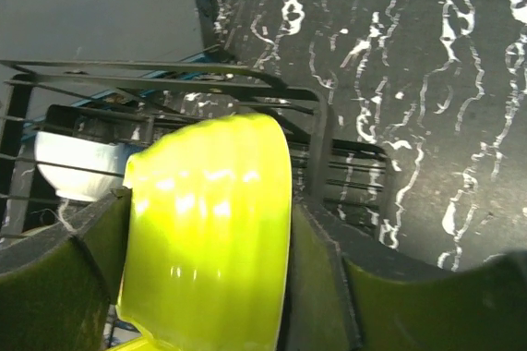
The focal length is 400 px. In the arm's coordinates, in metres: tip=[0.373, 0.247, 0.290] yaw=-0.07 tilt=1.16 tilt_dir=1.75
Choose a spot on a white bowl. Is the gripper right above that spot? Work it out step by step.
White bowl: at (80, 186)
Where the gripper would land: (205, 196)
Gap right in the image ≈ -0.257 m
Gap up in the image ≈ 0.040 m
Image right, in the arm's axes = (cos(yaw), sin(yaw)) = (cos(-0.07), sin(-0.07)) = (0.998, -0.070)
Image up, in the arm's axes = (-sin(yaw), cos(yaw)) = (0.070, 0.998)
Move = gap right * image right + gap up * image up = -0.257 * (0.998, -0.070) + 0.040 * (0.070, 0.998) = (-0.254, 0.058) m
Goal = tip + move = (0.373, 0.247) + (-0.254, 0.058) = (0.119, 0.305) m
Length of the move = sqrt((-0.254)^2 + 0.058^2) = 0.261 m
Lined up (within 0.02 m)? 0.261 >= 0.02, so no
